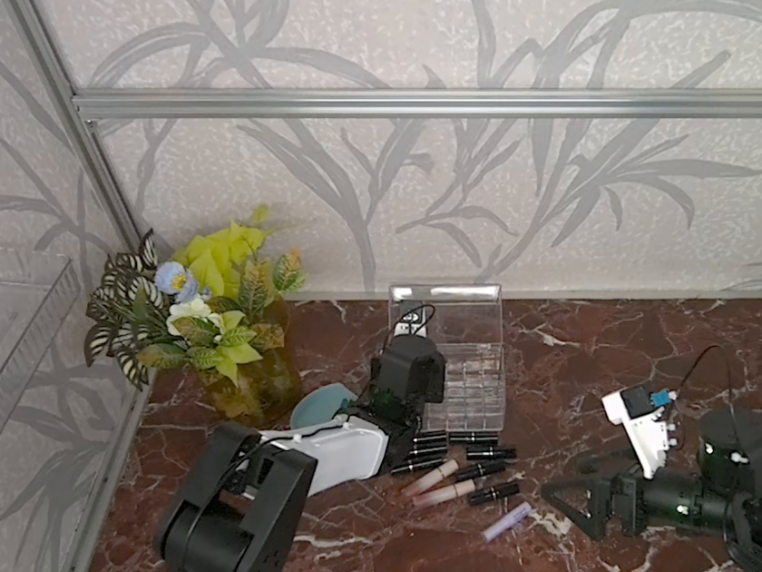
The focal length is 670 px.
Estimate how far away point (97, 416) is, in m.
1.067
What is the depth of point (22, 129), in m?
0.884
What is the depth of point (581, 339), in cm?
117.0
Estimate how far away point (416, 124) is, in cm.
101.8
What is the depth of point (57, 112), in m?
0.946
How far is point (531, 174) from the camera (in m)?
1.084
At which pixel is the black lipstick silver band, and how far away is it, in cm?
(483, 498), 96.7 cm
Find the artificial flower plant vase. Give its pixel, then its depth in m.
(214, 306), 0.908 m
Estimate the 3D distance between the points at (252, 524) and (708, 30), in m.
0.860
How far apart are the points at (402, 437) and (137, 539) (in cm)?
45.1
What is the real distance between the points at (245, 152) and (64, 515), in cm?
60.5
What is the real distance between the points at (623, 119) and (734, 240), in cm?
33.6
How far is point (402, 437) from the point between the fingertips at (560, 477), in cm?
18.3
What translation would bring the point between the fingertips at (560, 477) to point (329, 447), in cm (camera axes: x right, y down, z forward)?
-23.5, -4.7, -10.3
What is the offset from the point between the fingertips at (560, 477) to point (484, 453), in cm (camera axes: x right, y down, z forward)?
-7.0, 1.5, 27.2
